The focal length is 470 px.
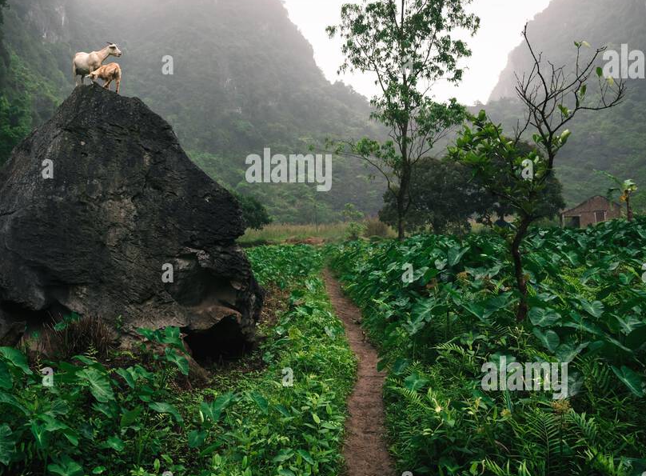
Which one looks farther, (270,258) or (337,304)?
(270,258)

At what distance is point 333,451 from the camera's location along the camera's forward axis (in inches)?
156

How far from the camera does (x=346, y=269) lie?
15783mm

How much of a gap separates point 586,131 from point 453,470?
249 ft

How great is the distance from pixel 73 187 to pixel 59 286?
1340 mm

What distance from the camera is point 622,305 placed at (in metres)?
4.76

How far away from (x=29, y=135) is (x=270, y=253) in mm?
12802

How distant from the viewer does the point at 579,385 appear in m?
3.93

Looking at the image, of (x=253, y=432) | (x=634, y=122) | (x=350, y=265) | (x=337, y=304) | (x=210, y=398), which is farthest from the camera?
(x=634, y=122)

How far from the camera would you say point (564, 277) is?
22.5 ft

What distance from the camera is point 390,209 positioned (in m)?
33.7

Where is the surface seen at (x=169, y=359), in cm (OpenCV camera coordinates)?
(-158, 122, 473)

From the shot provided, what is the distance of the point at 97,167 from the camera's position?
6.22 m

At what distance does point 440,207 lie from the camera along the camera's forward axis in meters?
33.6

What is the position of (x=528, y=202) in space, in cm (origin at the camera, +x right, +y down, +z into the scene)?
(224, -41, 531)

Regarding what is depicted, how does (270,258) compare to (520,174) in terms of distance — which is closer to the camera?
(520,174)

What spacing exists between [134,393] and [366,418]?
243cm

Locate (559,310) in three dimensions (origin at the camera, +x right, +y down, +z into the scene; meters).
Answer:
(2.30, 0.70, 4.85)

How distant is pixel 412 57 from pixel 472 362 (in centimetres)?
1540

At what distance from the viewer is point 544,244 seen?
10.5 m

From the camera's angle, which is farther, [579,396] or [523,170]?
[523,170]

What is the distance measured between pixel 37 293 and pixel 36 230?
802 millimetres

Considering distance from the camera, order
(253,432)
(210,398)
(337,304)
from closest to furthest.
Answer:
(253,432)
(210,398)
(337,304)
